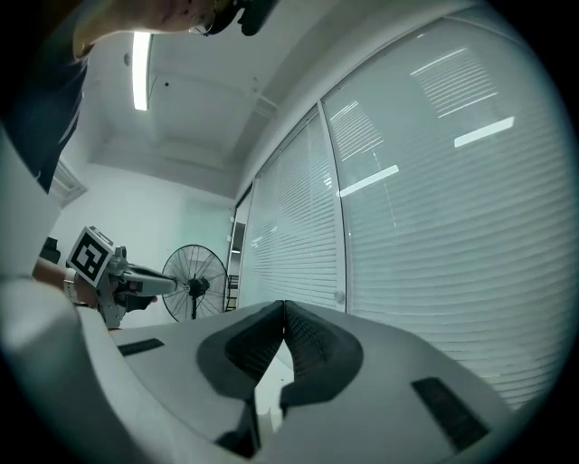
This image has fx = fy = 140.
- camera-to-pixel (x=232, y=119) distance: 64.4 inches
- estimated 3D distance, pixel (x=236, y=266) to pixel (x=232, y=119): 90.8 inches
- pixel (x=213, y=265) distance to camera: 42.5 inches
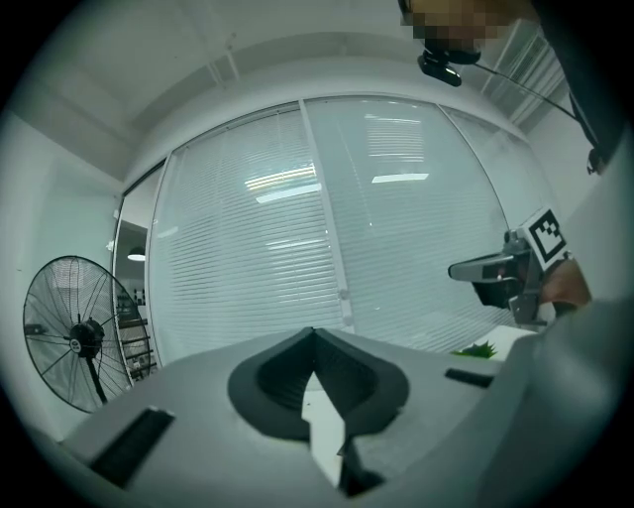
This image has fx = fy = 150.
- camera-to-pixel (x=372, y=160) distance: 24.9 inches
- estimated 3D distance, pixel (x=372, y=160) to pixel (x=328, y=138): 10.4 inches
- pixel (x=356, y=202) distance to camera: 23.5 inches
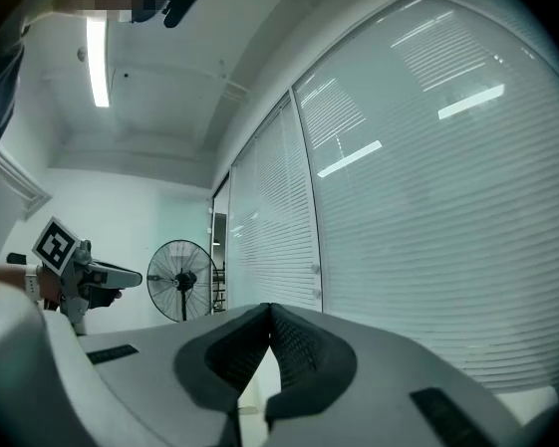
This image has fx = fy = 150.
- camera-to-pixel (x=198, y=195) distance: 85.7 inches
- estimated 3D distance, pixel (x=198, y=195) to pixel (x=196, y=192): 2.3 inches
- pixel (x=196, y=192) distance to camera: 85.3 inches
